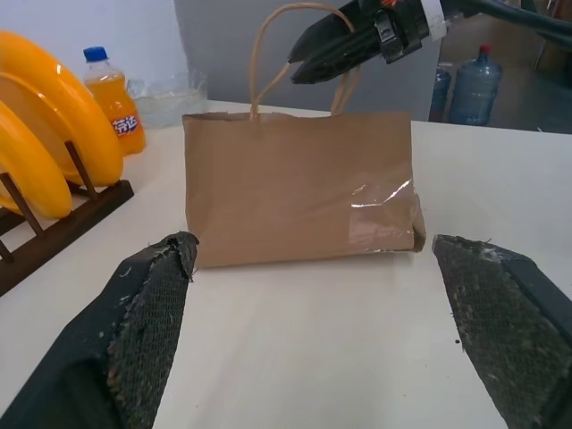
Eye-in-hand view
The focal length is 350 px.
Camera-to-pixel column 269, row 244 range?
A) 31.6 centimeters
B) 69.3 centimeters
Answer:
A
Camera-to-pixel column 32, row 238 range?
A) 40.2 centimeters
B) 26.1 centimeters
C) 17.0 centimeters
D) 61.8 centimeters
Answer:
A
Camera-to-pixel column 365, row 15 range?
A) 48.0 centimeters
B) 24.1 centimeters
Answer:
B
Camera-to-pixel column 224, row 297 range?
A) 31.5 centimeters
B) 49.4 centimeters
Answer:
A
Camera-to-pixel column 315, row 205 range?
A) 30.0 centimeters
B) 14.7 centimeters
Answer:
A
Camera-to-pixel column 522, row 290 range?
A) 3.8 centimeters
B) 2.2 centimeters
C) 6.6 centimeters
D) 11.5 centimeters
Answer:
C
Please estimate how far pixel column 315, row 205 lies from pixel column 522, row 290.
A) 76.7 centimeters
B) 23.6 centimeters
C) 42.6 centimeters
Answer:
B
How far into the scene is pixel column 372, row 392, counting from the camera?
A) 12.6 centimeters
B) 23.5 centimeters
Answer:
B
